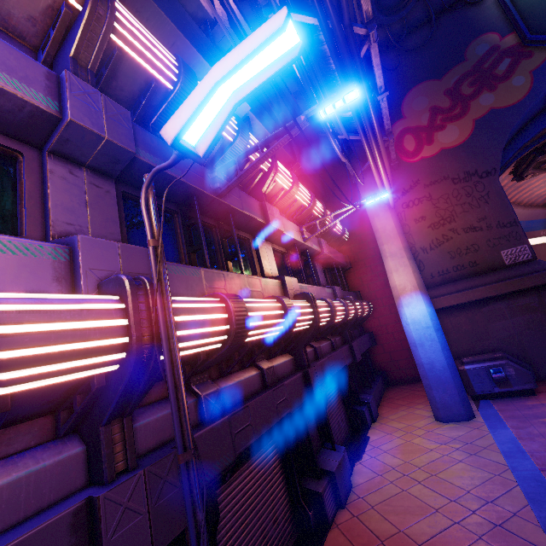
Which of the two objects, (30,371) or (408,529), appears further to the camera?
(408,529)

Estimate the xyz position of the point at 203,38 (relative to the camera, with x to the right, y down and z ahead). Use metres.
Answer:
(-2.05, -6.89, 8.03)

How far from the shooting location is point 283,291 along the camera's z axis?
7230mm

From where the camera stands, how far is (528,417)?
8008 millimetres

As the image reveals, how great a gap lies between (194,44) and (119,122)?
5.24 metres

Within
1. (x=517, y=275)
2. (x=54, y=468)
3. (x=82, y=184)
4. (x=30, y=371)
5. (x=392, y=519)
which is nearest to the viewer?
(x=30, y=371)

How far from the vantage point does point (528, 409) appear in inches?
336

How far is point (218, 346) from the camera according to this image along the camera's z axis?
3.92m

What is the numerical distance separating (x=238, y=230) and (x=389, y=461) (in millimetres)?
7524

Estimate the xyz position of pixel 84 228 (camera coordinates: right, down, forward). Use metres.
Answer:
(-2.45, -0.58, 3.54)

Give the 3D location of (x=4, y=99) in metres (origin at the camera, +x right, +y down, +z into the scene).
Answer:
(-2.87, -1.86, 2.92)

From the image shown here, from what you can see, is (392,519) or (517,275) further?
(517,275)

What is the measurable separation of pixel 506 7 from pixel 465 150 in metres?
6.23

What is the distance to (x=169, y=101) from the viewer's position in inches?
201

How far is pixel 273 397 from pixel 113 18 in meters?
6.57

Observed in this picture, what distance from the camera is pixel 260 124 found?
10359 mm

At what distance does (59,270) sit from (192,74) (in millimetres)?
4560

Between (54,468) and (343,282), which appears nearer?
(54,468)

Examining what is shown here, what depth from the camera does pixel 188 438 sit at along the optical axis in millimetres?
2248

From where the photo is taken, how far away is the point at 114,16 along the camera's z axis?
387 cm

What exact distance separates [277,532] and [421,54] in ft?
65.7

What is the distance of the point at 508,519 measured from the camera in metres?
4.75

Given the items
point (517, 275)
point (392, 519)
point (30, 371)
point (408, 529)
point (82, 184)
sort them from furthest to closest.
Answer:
point (517, 275)
point (392, 519)
point (408, 529)
point (82, 184)
point (30, 371)
